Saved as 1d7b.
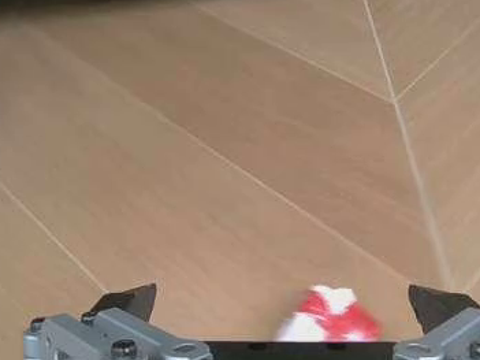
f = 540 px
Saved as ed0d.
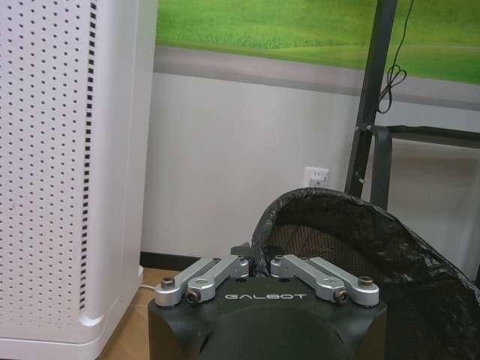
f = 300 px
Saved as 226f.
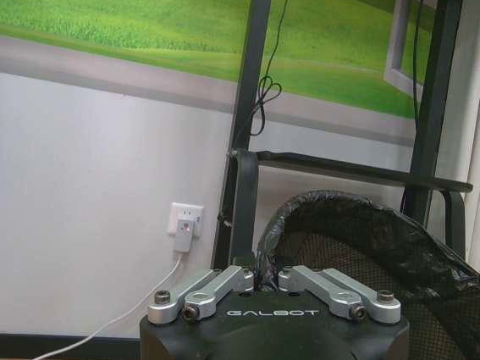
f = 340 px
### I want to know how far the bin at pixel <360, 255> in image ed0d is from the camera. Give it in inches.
Around 11.4 in.

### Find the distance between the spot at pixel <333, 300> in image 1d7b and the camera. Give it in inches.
It's roughly 12.4 in from the lens.

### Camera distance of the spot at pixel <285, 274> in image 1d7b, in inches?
About 14.2 in from the camera.

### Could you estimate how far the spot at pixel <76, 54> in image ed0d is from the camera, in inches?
Estimated at 18.2 in.

